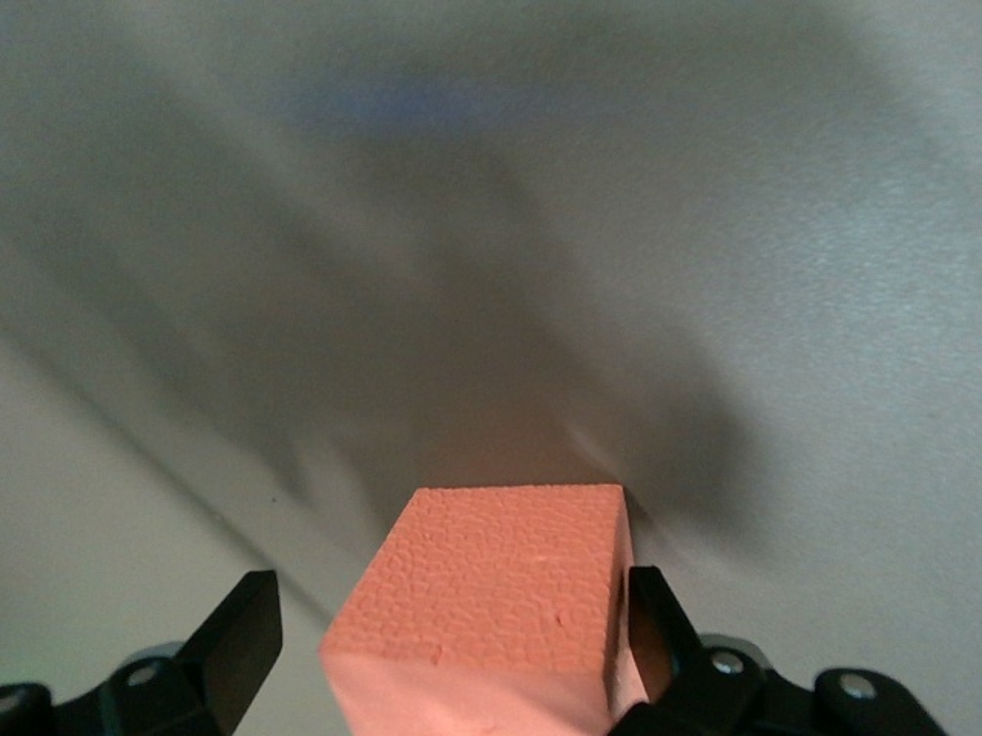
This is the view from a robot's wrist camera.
Are my finger tips less than 10 centimeters off from the orange block? Return a boolean. true
